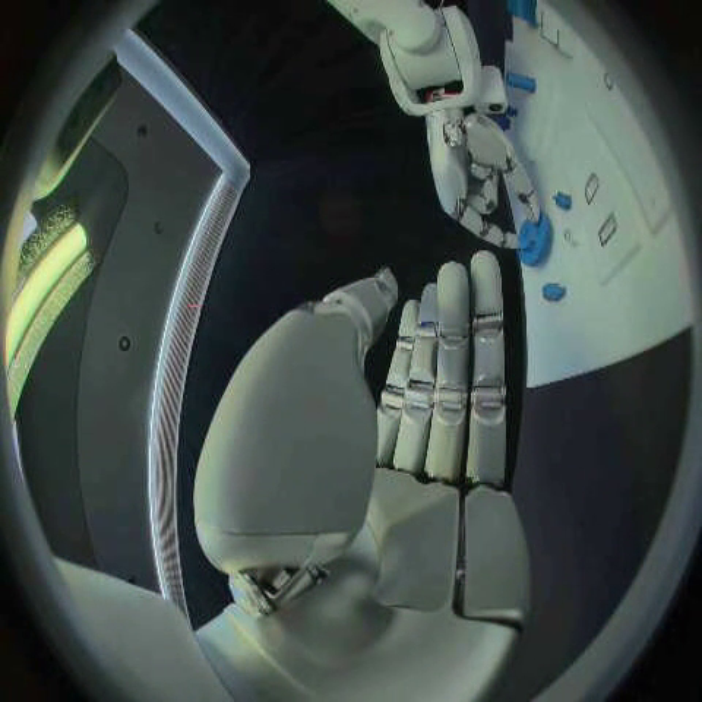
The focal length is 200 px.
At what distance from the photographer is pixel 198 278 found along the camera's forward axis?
2.845 feet

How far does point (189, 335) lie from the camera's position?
2.807 feet

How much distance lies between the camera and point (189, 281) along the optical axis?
2.715 ft
